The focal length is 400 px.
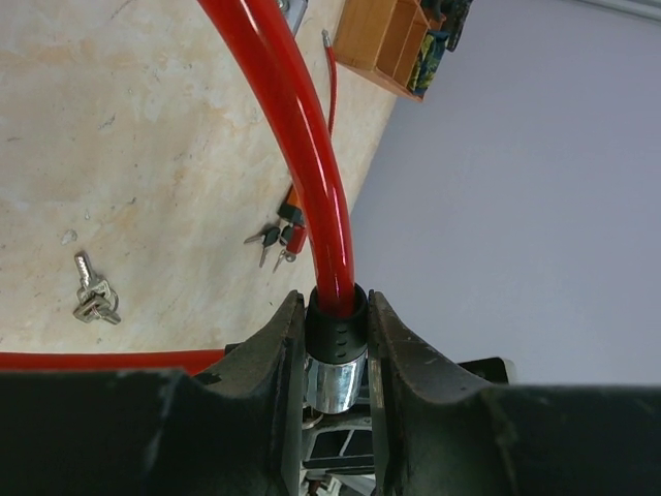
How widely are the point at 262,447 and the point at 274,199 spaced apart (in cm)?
38.7

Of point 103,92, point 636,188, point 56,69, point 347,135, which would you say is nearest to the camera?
point 56,69

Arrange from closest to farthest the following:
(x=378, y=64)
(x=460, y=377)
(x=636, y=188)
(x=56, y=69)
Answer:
(x=460, y=377), (x=56, y=69), (x=378, y=64), (x=636, y=188)

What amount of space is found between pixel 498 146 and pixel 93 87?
699mm

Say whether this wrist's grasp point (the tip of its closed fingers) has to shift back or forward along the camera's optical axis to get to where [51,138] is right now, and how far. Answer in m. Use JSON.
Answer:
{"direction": "forward", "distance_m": 0.035}

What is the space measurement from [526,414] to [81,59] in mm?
223

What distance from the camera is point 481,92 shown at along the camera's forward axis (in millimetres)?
743

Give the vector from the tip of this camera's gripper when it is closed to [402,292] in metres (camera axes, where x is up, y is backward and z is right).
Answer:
(-0.070, -0.663, 0.132)

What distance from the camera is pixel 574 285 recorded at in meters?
0.723

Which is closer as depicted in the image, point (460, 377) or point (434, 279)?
point (460, 377)

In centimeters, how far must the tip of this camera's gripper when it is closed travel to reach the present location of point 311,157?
6.5

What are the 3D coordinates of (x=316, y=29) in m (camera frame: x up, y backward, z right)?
(0.199, -0.364, -0.018)

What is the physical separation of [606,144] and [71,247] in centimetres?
79.7

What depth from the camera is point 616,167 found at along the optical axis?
69.2cm

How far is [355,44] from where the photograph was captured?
15.77 inches

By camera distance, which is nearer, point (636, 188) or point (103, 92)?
point (103, 92)

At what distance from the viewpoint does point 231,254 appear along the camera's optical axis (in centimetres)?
40.0

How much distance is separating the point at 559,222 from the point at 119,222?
0.719 metres

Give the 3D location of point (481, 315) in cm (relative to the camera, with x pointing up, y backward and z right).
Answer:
(-12.9, -77.3, 28.0)

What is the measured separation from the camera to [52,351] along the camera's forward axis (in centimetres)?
23.8

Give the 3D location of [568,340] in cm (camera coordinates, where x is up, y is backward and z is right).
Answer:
(-16.8, -73.2, 42.6)

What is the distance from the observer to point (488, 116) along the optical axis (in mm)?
743

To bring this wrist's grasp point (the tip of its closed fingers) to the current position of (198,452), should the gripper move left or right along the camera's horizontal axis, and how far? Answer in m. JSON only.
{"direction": "left", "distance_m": 0.016}

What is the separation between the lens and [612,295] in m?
0.706

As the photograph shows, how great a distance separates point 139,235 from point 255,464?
0.238 m

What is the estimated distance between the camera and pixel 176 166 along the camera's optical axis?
271 millimetres
